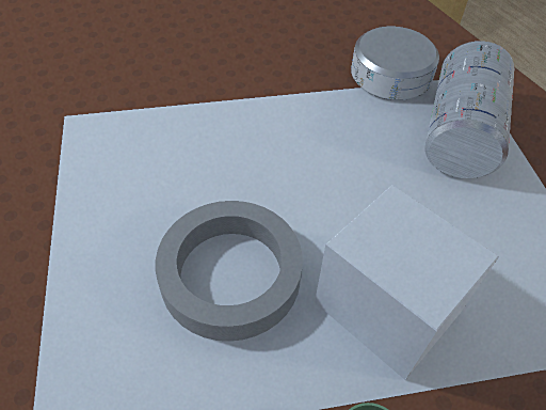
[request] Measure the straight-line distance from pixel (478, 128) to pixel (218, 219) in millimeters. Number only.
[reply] 218
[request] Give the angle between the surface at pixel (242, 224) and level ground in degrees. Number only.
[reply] 90
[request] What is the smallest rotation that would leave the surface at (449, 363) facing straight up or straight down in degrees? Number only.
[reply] 0
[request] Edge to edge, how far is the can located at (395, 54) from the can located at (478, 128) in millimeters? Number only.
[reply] 5
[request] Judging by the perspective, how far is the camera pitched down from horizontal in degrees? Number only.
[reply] 52
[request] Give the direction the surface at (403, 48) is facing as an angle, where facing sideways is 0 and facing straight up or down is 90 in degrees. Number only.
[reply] 90
